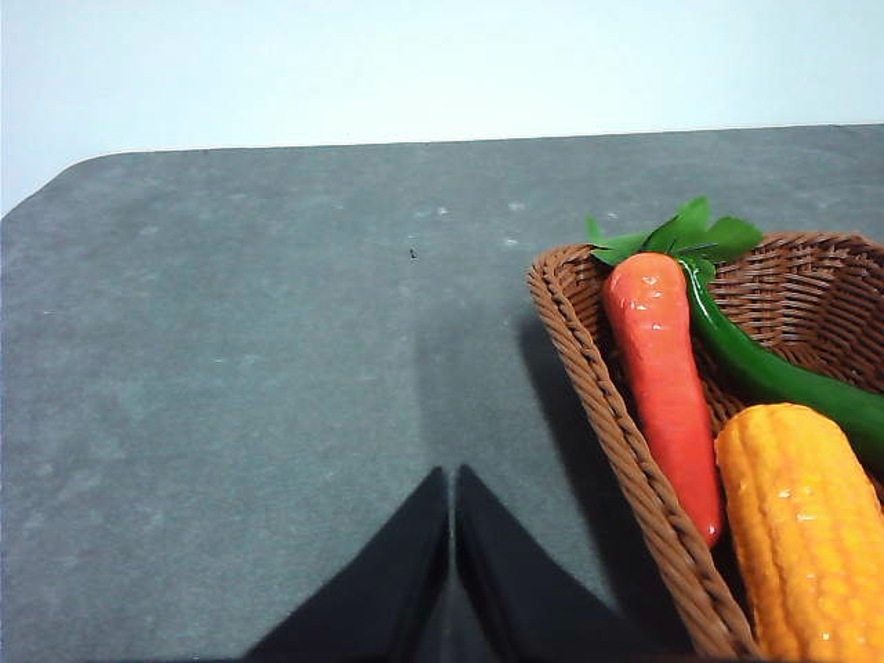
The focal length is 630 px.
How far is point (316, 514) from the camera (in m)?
0.268
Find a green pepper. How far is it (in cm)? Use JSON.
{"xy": [768, 379], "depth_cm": 29.0}
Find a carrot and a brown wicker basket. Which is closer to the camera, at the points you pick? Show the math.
Carrot: at (645, 289), depth ≈ 29.5 cm
Brown wicker basket: at (805, 293), depth ≈ 35.0 cm
Compare the depths: 29.5 < 35.0
Closer: carrot
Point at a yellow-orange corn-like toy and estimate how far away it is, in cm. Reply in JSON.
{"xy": [805, 517], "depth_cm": 19.1}
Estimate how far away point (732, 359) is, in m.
0.303
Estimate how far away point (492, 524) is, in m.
0.100
